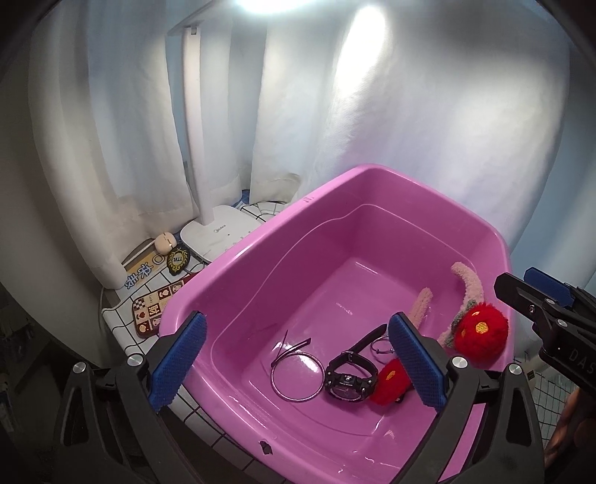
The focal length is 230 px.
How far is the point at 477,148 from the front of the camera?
8.64 inches

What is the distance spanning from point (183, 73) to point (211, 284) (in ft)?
0.986

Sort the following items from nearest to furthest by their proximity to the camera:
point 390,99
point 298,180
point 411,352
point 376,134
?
1. point 411,352
2. point 390,99
3. point 376,134
4. point 298,180

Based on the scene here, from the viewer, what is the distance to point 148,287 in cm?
34.4

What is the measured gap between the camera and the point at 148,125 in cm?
25.4

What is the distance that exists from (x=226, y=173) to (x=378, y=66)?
353mm

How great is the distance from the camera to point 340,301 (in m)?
0.357

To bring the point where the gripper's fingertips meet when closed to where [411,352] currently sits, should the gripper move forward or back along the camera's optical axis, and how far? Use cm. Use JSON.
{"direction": "back", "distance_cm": 4.8}

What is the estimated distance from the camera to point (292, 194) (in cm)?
51.1

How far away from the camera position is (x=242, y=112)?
398 millimetres

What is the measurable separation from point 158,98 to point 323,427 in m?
0.504

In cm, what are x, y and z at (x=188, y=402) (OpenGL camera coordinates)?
(-14.0, -19.8, -21.9)

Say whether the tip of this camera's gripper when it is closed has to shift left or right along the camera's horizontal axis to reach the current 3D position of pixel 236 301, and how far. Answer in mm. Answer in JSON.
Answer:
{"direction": "left", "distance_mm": 53}

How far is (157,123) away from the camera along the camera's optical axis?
25.9cm

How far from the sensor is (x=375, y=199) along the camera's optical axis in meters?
0.337

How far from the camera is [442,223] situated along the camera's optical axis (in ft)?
0.947

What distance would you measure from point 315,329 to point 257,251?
0.613ft

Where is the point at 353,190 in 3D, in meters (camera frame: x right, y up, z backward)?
(0.075, 0.079, -0.296)

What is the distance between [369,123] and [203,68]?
264mm

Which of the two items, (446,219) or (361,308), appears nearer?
(446,219)

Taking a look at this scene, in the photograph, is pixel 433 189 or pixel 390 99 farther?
pixel 433 189

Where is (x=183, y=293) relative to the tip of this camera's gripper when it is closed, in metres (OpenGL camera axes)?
(-0.079, 0.003, -0.012)

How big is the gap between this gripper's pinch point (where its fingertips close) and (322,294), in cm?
23.9

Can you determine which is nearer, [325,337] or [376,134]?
[376,134]

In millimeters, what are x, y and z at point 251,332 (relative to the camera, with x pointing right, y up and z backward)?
(-52, -93, -238)

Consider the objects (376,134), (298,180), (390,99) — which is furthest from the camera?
(298,180)

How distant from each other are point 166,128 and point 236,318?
29.7 centimetres
